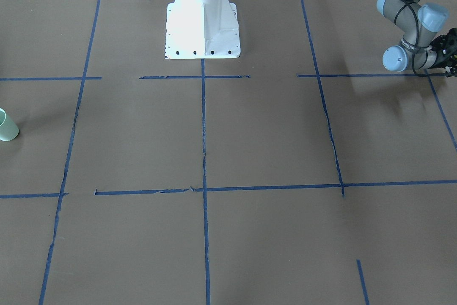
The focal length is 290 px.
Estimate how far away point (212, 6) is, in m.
0.928
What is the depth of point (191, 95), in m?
0.964
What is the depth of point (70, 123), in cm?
90.3
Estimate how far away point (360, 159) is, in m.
0.893
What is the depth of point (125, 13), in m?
1.104
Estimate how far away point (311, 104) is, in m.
0.970
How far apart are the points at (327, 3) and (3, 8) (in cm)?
123.0
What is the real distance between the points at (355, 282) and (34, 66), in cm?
117.2
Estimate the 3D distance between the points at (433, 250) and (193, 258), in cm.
64.4
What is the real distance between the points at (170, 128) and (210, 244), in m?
0.371
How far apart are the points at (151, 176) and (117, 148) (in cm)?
13.7
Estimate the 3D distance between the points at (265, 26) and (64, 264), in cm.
101.0
